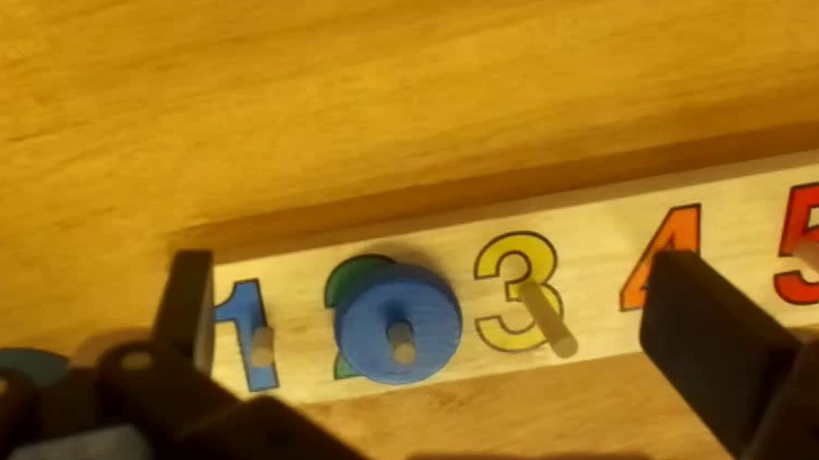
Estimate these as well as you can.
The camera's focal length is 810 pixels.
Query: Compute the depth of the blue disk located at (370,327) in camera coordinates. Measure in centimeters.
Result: 23.9 cm
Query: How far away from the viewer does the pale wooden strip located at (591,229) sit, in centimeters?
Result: 23.9 cm
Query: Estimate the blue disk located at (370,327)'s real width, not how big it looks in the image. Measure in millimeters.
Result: 39 mm
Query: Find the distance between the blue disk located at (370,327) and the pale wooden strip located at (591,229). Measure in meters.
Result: 0.072 m
